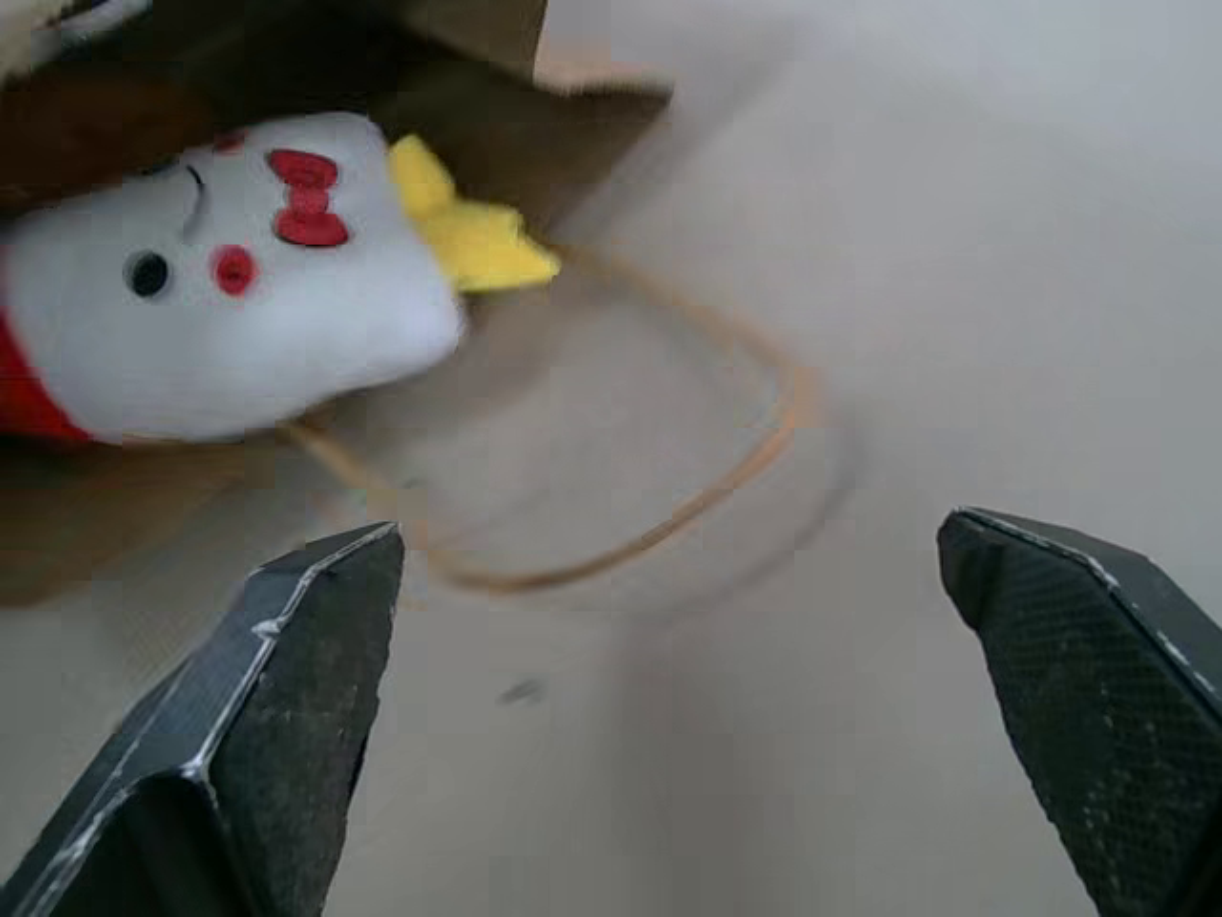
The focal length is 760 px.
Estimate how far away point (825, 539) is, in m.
0.143
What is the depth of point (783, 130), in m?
0.202
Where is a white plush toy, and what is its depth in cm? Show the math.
Position in the image: (252, 281)
Edges: (157, 170), (251, 429)
Apparent span = √((251 − 157)² + (429 − 170)²) = 276 px
Real span ≈ 5.9 cm
Depth = focal length × real span / apparent span = 760 × 5.9 / 276 = 16.2 cm
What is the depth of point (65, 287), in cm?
15.1
